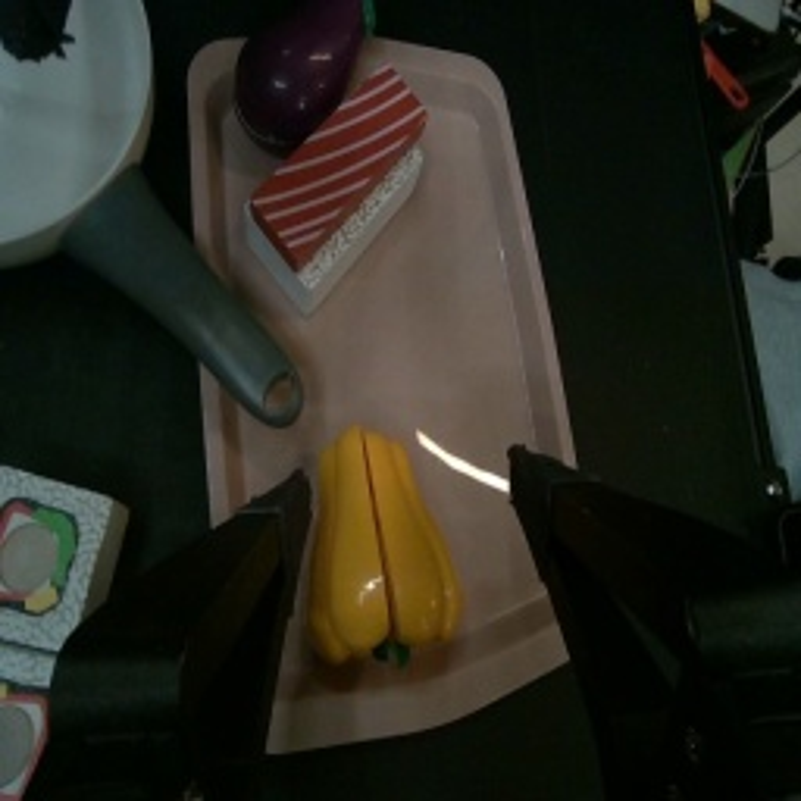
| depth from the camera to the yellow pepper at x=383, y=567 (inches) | 6.5 |
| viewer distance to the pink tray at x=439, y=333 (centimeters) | 24.0 |
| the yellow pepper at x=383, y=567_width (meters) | 0.045 |
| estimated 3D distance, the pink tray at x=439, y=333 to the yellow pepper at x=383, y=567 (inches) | 4.1 |
